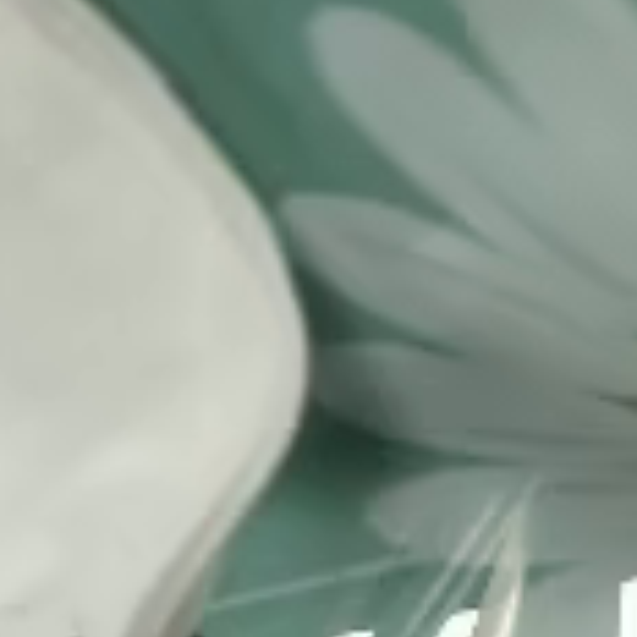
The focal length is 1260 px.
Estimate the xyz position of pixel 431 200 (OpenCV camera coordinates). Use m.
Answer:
(0.013, -0.014, 0.150)

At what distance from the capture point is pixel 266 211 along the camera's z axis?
166 millimetres

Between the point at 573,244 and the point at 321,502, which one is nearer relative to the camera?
the point at 573,244

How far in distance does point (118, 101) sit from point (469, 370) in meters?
0.06

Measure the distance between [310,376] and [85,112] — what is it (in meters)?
0.05

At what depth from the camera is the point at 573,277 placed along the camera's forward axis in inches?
5.62

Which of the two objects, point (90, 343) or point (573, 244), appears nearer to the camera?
point (573, 244)

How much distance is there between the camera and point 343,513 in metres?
0.19

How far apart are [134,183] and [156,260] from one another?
0.038 feet

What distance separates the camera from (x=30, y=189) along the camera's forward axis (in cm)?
17.9

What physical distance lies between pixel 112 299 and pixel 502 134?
68mm

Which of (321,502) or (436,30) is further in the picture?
(321,502)

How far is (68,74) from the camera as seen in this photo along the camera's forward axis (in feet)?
0.55

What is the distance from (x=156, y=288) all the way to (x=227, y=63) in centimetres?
3.9

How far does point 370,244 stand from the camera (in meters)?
0.16

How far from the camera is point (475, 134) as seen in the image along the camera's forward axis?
139 mm

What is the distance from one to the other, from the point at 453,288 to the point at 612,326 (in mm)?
21

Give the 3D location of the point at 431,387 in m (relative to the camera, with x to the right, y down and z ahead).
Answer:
(0.015, 0.009, 0.169)

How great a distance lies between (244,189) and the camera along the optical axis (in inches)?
6.53

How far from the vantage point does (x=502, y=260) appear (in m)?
0.15

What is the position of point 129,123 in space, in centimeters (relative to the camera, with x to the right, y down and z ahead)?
(-2.5, -2.6, 16.8)
